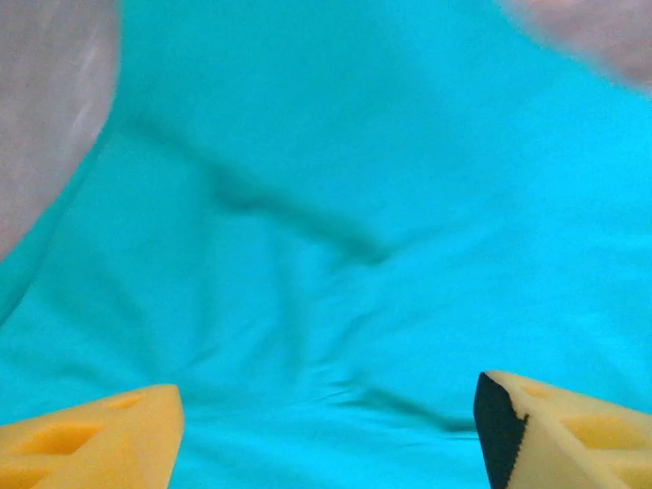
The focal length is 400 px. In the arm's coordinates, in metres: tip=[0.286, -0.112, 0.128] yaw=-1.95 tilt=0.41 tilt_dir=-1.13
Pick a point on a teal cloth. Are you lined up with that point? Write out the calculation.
Teal cloth: at (340, 208)
Going straight down, the gripper lands at: (264, 281)
Gap right in the image ≈ 0.040 m
Gap up in the image ≈ 0.035 m
Image right, in the arm's axes = (cos(yaw), sin(yaw)) = (cos(-1.95), sin(-1.95)) = (-0.370, -0.929)
Image up, in the arm's axes = (-sin(yaw), cos(yaw)) = (0.929, -0.370)
Move = gap right * image right + gap up * image up = 0.040 * (-0.370, -0.929) + 0.035 * (0.929, -0.370) = (0.018, -0.050) m
Target = tip + move = (0.286, -0.112) + (0.018, -0.050) = (0.304, -0.162) m
Distance to move = sqrt(0.018^2 + (-0.050)^2) = 0.053 m
Lined up (within 0.02 m)? 0.053 >= 0.02, so no
